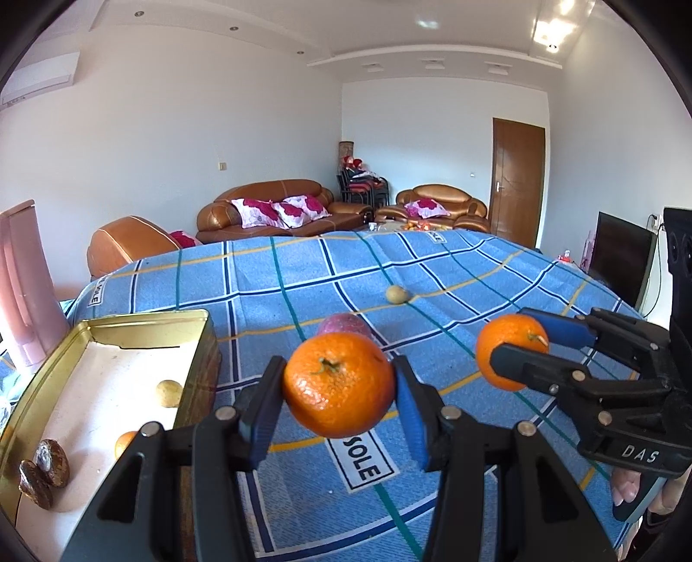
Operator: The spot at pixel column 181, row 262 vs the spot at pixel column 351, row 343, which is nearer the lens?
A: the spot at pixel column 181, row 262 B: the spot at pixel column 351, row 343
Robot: B: the spot at pixel column 351, row 343
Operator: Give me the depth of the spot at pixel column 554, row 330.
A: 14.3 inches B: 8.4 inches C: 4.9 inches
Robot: C: 4.9 inches
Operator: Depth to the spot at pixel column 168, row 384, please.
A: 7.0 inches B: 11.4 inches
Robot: A: 7.0 inches
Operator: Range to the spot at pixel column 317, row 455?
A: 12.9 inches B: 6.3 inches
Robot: B: 6.3 inches
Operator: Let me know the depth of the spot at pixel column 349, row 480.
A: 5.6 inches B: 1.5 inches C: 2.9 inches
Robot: A: 5.6 inches
